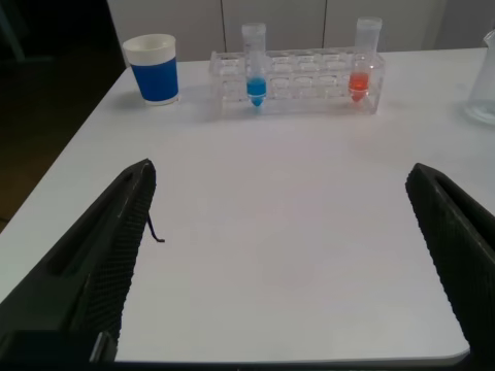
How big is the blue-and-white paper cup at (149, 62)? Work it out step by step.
Physical span ≈ 10.5 cm
Edges: (148, 35), (153, 104)
Span in the image = √((153 − 148)² + (104 − 35)²) = 69 px
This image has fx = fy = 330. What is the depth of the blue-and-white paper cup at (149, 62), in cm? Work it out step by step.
Depth = focal length × physical span ÷ span in the image = 330 × 10.5 ÷ 69 = 50.2 cm
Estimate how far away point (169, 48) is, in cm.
48.4
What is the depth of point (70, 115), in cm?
219.3
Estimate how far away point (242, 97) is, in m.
0.487
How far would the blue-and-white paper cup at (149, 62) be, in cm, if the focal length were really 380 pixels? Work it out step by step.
Depth = focal length × physical span ÷ span in the image = 380 × 10.5 ÷ 69 = 57.8 cm
